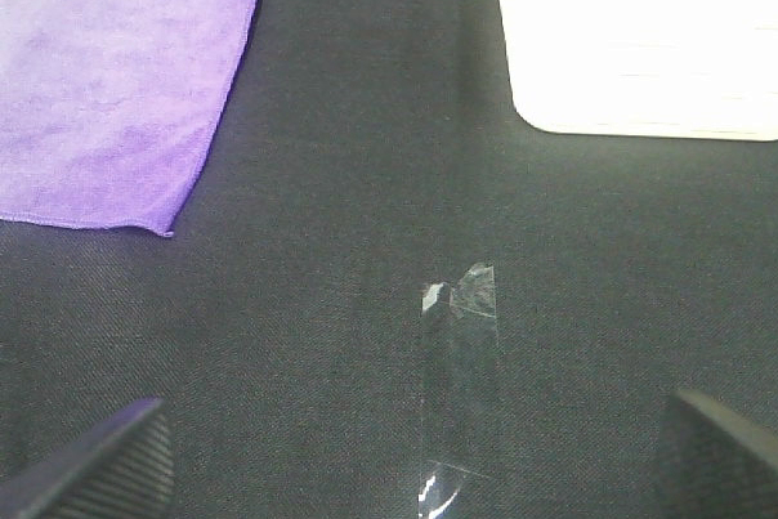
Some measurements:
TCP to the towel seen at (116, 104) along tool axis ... 38.1 cm.
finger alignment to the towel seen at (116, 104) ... 20.4 cm to the left, then 2.0 cm up.
